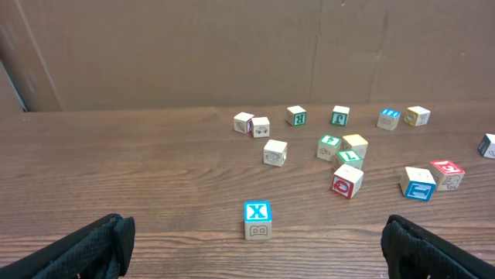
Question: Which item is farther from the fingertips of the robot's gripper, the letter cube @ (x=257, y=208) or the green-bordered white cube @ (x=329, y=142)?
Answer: the green-bordered white cube

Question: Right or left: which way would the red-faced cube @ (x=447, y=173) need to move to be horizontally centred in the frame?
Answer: left

